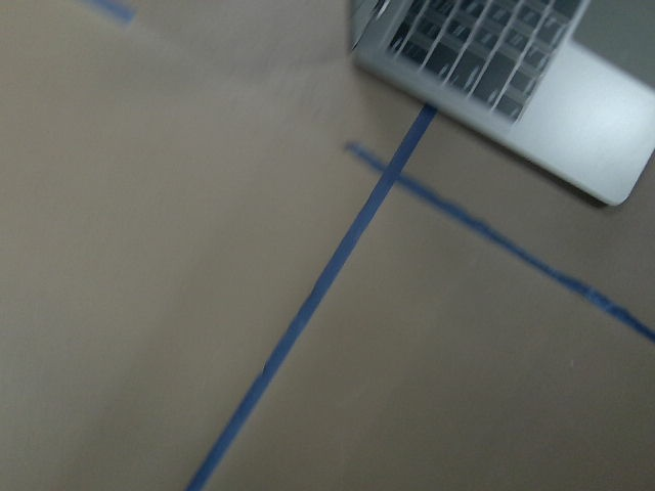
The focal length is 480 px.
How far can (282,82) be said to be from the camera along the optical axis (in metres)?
0.33

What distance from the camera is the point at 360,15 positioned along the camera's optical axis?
1.068ft

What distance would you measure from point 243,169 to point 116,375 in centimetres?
16.6

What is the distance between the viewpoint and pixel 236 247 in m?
0.33

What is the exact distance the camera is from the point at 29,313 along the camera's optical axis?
0.32 m

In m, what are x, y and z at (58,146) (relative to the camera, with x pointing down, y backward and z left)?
(-0.068, -0.320, 0.181)

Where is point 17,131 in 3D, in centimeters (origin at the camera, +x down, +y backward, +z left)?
(-7.9, -31.9, 20.9)

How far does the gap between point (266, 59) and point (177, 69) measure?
6.0 cm

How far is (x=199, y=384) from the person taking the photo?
1.072 ft

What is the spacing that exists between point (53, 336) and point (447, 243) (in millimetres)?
277

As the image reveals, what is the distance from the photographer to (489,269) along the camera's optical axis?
0.33 metres

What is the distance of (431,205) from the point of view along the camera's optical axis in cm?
33.1

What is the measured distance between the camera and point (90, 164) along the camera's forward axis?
0.32m

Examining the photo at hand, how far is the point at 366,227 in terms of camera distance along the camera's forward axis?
0.33 meters

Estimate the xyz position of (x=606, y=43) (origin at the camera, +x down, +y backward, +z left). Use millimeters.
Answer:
(-144, -333, -196)

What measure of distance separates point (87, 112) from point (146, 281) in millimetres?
121

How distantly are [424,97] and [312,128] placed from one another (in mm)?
80

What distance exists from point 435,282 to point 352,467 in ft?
0.46
